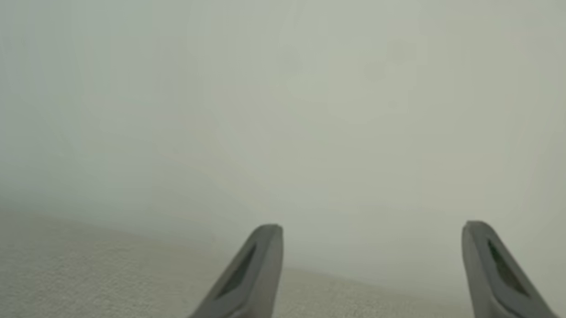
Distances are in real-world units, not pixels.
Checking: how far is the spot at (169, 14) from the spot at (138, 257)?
263mm
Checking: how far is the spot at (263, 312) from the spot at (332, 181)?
453mm
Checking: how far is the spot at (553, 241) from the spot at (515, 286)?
496mm
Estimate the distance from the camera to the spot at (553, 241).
486mm
